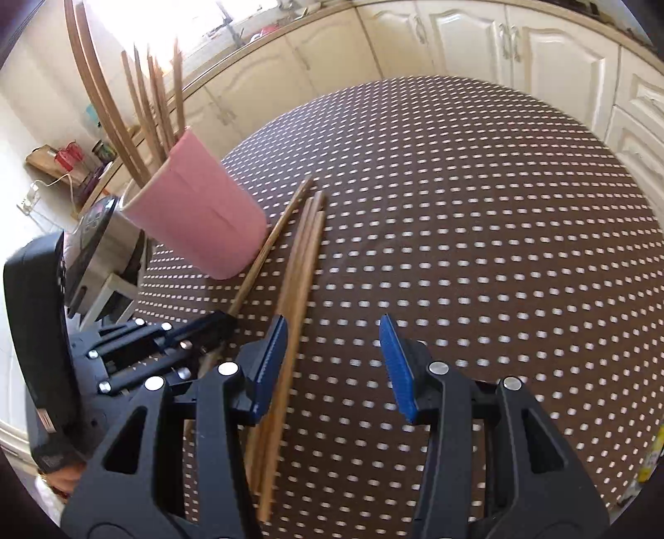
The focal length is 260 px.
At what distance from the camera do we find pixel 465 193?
0.572 ft

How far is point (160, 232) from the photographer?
0.530 feet

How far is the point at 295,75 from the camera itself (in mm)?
997

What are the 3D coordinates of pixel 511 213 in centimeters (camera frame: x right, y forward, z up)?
(13.2, 15.2, 3.6)

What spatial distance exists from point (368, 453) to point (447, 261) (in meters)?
0.131

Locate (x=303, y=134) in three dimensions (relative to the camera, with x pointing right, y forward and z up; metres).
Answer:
(-0.035, 0.294, 0.162)

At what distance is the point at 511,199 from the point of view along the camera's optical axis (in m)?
0.156

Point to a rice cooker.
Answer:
[96,249]

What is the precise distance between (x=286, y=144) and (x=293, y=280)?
0.643ft

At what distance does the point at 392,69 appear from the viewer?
1.095 metres

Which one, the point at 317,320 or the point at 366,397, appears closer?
the point at 366,397

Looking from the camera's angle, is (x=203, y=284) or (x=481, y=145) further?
(x=203, y=284)

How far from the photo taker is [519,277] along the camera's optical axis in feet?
0.433

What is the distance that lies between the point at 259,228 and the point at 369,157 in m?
0.124

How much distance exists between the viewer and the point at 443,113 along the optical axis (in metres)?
0.225

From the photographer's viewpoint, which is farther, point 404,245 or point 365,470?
point 404,245

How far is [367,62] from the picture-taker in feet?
3.582

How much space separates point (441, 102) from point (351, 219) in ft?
0.628
